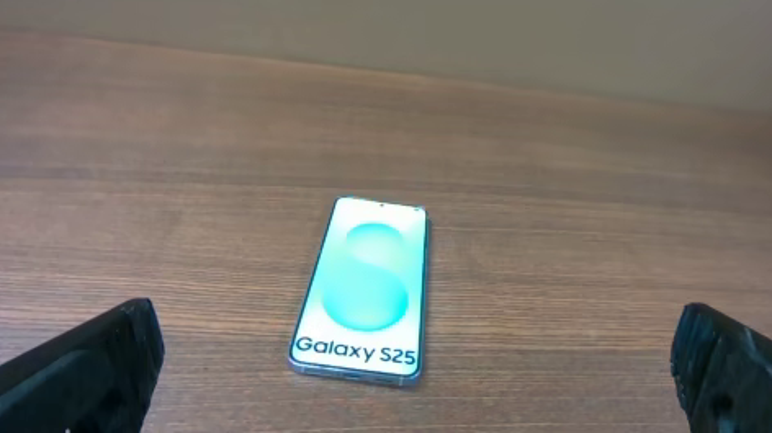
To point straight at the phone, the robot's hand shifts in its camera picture down.
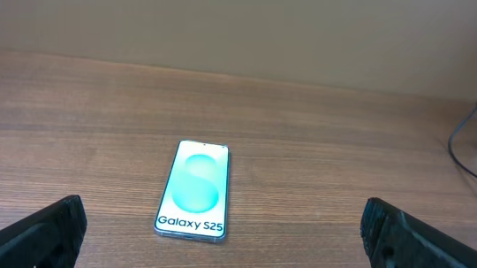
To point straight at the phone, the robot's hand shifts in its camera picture down.
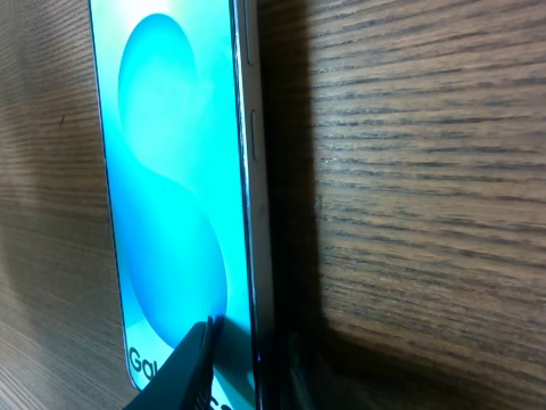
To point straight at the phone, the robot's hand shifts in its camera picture up.
